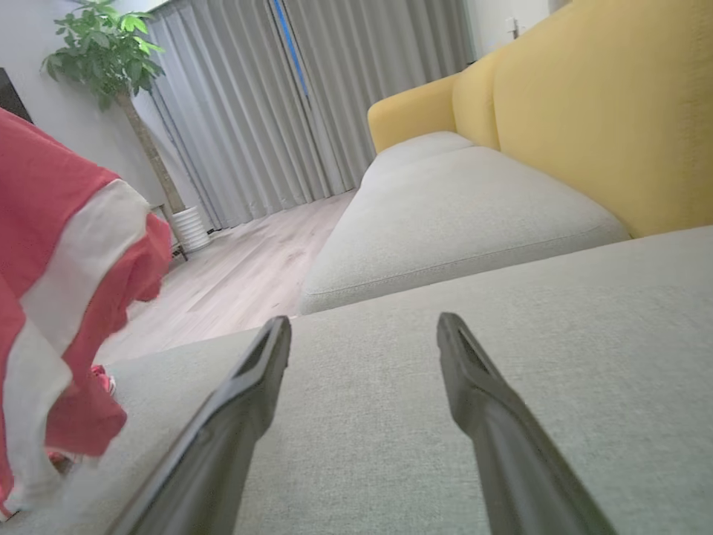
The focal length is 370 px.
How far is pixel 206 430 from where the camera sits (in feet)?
0.219

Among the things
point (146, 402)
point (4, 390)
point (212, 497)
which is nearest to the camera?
point (212, 497)

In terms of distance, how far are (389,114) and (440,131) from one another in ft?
1.301

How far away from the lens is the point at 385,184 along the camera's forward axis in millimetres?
1212

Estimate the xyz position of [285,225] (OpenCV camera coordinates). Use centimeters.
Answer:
(-58.2, -34.2, 306.0)

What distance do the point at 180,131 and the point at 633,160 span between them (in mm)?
3964

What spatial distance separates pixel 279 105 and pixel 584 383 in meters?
3.742

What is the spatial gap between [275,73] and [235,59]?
1.267 ft

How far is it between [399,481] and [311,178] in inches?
145.17

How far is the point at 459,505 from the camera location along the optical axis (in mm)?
178

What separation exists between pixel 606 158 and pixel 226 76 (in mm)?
3624

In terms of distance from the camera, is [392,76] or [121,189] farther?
[392,76]

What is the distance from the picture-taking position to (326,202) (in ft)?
11.340

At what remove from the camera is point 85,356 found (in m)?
0.209

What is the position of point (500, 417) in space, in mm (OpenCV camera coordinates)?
(28, 29, 68)

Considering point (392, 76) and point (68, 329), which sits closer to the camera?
point (68, 329)

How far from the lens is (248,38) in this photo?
3.342m

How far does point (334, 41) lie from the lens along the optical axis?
10.728 ft

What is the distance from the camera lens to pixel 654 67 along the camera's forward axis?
47.0cm

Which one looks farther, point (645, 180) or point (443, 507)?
point (645, 180)

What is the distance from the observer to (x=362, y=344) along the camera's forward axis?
34.3 cm

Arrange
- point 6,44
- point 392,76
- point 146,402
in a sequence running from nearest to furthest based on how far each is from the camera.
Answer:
point 146,402 < point 6,44 < point 392,76

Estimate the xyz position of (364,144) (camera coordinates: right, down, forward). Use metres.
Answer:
(0.075, -1.150, 3.545)
